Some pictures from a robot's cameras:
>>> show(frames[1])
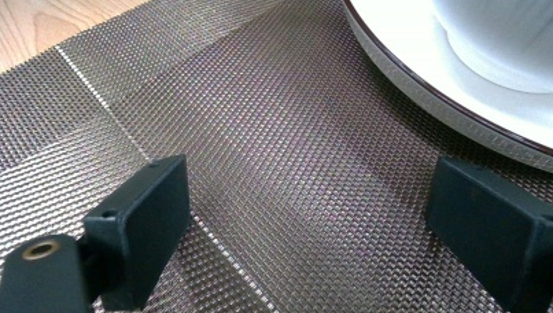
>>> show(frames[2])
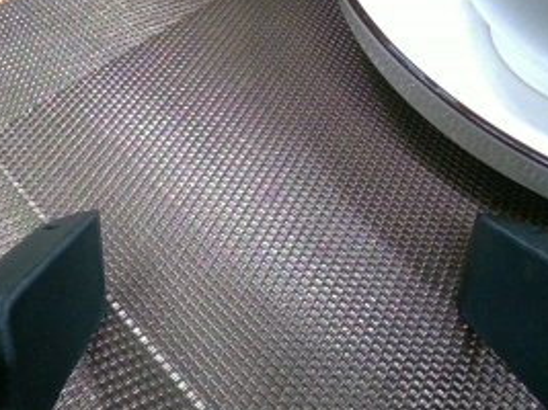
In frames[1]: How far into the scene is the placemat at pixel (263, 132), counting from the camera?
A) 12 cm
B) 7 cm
A
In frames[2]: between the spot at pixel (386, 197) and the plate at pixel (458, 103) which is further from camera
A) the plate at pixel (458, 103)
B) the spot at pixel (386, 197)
B
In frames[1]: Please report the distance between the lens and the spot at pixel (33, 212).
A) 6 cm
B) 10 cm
B
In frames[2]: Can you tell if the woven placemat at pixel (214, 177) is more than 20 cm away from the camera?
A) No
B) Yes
A
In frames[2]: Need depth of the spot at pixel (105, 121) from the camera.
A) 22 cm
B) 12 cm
B
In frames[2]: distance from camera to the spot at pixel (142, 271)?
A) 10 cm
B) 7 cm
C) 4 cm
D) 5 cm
A
